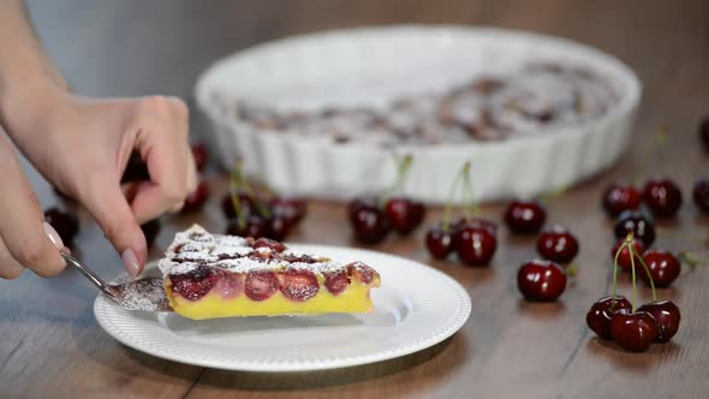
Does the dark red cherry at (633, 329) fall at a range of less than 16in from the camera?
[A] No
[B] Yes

[A]

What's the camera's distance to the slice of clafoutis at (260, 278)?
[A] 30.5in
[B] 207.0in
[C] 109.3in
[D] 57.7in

[A]

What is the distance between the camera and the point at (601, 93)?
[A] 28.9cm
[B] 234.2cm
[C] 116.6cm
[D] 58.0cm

[C]

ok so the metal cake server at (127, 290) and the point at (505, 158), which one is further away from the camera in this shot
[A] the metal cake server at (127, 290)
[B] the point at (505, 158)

[B]

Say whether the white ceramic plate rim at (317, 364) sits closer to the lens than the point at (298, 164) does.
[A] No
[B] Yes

[B]

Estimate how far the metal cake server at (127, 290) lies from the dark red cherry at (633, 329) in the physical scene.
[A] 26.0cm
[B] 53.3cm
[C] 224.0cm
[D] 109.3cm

[A]

